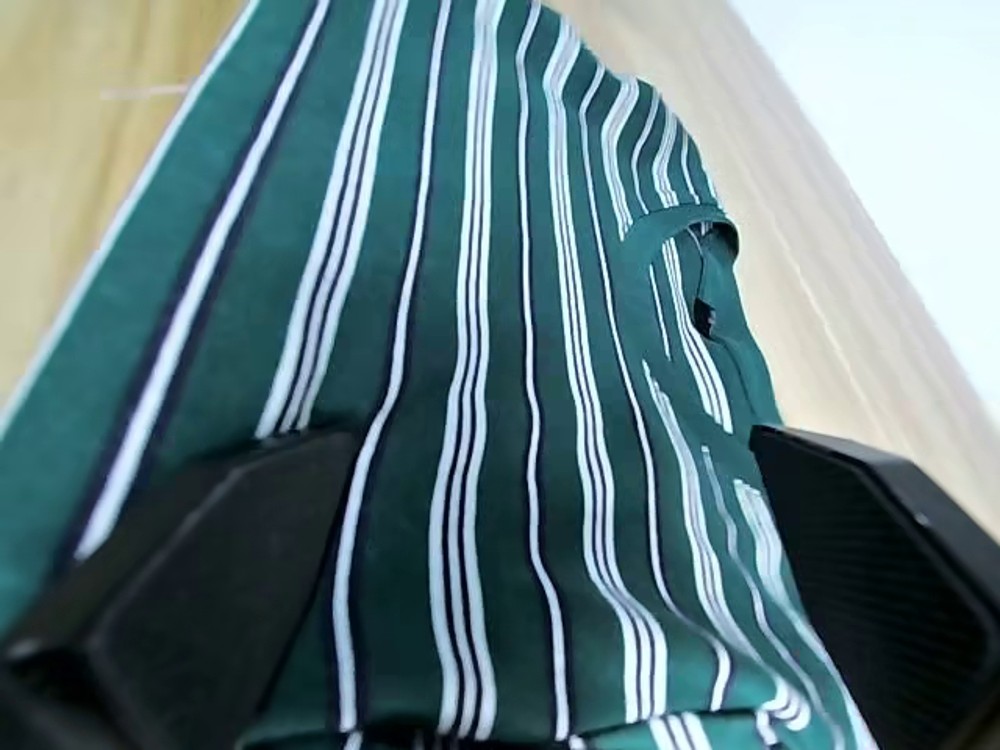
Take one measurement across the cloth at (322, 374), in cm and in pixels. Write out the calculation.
Real size ~ 26.0 cm
Endpoints: (32, 374), (766, 374)
Size in the image = 766 - 32 = 734 px
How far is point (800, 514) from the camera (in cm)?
8.0
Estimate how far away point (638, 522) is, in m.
0.14
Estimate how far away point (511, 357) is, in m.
0.14
